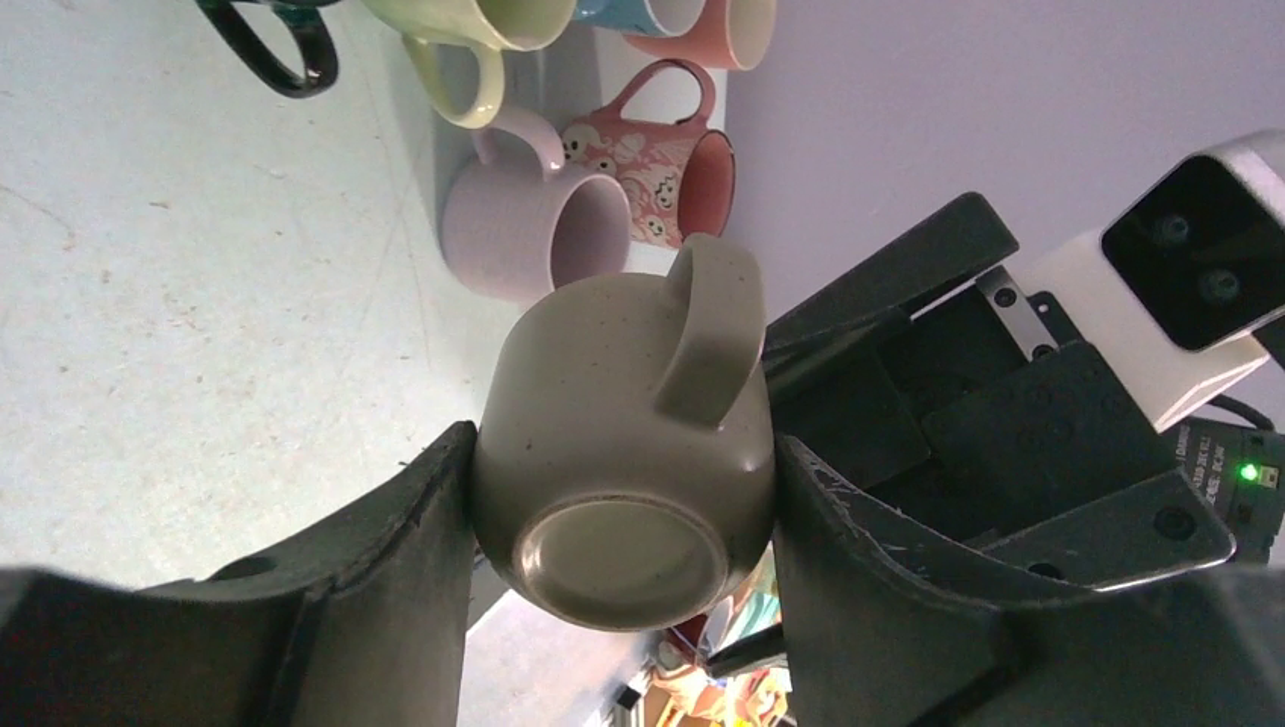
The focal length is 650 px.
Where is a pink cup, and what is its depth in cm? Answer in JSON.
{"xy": [537, 211], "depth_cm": 38.2}
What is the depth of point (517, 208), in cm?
38.8
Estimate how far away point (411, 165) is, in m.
0.39
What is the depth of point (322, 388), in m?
0.38
